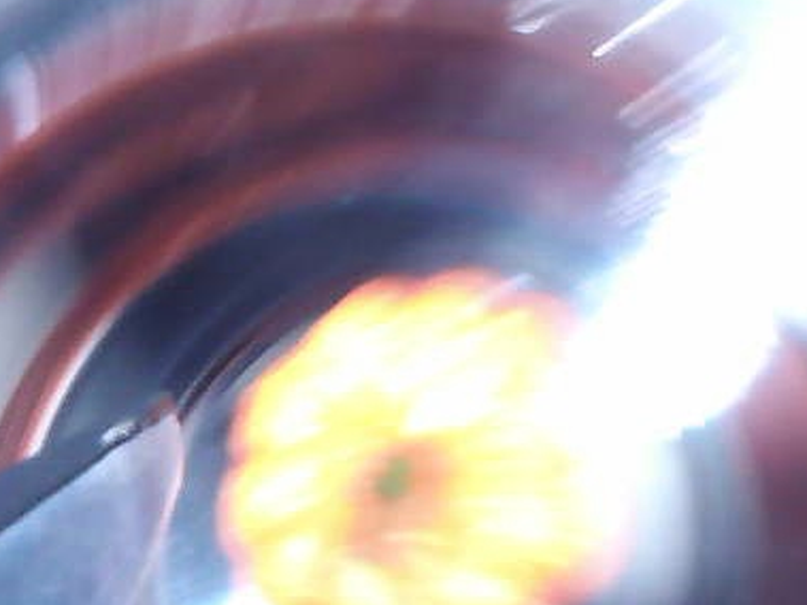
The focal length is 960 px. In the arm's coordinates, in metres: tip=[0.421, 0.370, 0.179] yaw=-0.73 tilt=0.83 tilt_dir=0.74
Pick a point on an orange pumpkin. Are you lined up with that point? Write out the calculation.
Orange pumpkin: pixel (392, 505)
Going straight down, the gripper lands at: (482, 494)
Offset right in the picture ≈ -0.016 m
Offset up in the picture ≈ -0.002 m
Picture right, in the arm's axes = (cos(yaw), sin(yaw)) = (cos(-0.73), sin(-0.73)) = (0.745, -0.667)
Picture up, in the arm's axes = (-sin(yaw), cos(yaw)) = (0.667, 0.745)
Move = offset right × picture right + offset up × picture up = -0.016 × (0.745, -0.667) + (-0.002) × (0.667, 0.745) = (-0.013, 0.009) m
New position = tip + move = (0.421, 0.370) + (-0.013, 0.009) = (0.408, 0.379) m
Distance to move = √((-0.013)² + 0.009²) = 0.016 m
Lined up (within 0.02 m)? 0.016 < 0.02, so yes
